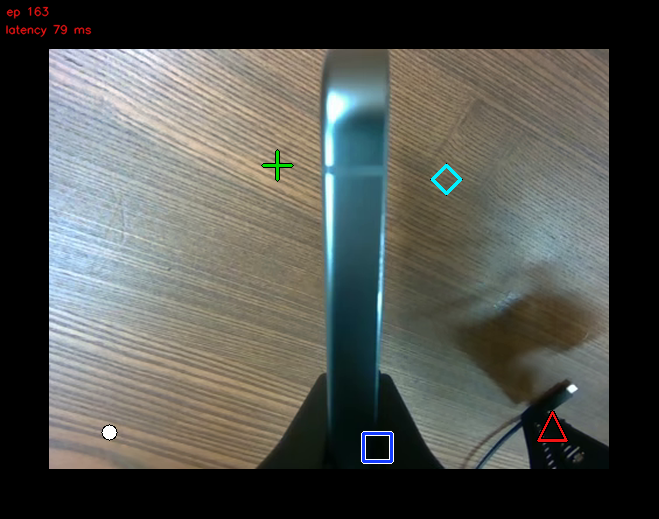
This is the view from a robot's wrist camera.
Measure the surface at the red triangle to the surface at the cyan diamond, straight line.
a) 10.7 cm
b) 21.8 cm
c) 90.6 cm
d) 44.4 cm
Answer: b) 21.8 cm
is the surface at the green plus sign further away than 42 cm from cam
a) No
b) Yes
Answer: a) No
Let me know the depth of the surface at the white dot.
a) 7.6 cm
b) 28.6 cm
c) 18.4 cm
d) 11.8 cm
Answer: b) 28.6 cm
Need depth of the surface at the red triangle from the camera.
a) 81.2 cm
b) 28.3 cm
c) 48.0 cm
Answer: b) 28.3 cm
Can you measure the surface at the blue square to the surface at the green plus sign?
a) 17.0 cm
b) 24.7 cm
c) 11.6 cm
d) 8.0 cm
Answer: a) 17.0 cm
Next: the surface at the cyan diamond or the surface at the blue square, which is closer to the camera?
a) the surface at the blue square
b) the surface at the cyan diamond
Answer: a) the surface at the blue square
